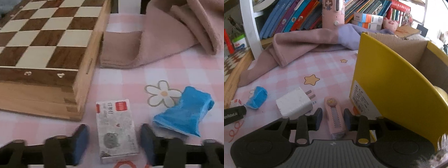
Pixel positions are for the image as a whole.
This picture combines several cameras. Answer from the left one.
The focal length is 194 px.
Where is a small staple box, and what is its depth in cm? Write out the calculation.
Pixel: (117, 131)
Edge pixels: (97, 132), (134, 128)
Size in pixels = √((134 − 97)² + (132 − 128)²) = 37 px
Physical size ≈ 3.1 cm
Distance = focal length × physical size ÷ size in pixels = 194 × 3.1 ÷ 37 = 16.3 cm
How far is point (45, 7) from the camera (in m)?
0.246
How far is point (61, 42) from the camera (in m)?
0.182
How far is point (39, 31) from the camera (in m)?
0.200
